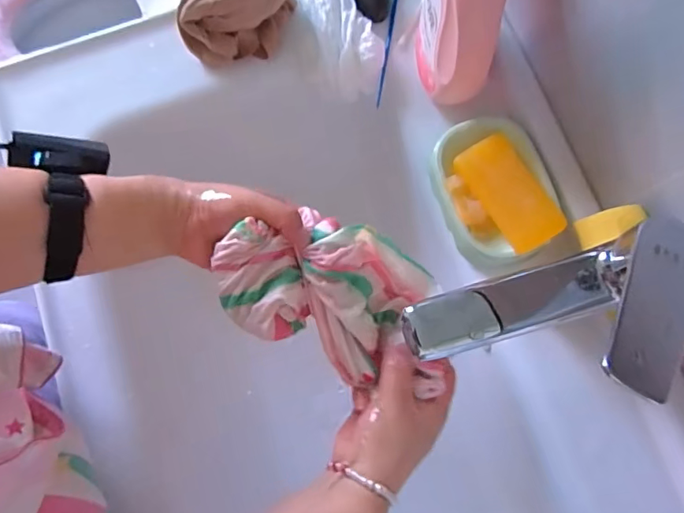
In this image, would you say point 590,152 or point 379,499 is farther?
point 590,152

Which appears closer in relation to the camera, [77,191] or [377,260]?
[77,191]

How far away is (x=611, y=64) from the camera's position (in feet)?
1.409

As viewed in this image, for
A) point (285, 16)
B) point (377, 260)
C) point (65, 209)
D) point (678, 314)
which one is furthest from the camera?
point (285, 16)

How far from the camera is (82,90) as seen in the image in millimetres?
517

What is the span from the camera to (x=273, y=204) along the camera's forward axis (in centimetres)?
39.4

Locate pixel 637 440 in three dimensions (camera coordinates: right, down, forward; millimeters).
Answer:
(282, 176, 478)

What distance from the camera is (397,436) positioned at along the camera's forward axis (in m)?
0.390

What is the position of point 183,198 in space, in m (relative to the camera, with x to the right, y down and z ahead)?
(-0.127, -0.046, 0.398)

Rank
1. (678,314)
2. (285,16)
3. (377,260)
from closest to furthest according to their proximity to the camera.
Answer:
(678,314) < (377,260) < (285,16)

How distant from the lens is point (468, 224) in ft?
1.419

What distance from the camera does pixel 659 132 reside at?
1.332ft

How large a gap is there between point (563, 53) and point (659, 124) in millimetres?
109

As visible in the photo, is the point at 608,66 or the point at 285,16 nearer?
the point at 608,66

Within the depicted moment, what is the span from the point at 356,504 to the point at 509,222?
0.259 m

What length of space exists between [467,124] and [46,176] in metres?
0.350

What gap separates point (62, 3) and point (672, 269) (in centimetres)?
126.5

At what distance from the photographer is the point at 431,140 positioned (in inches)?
18.66

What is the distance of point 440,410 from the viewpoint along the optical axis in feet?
1.350

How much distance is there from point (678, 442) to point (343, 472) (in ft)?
1.034

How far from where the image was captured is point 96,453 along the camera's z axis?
442 mm

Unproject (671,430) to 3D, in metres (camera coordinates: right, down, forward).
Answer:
(0.304, 0.161, 0.461)

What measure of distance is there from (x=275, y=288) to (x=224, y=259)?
0.045 m
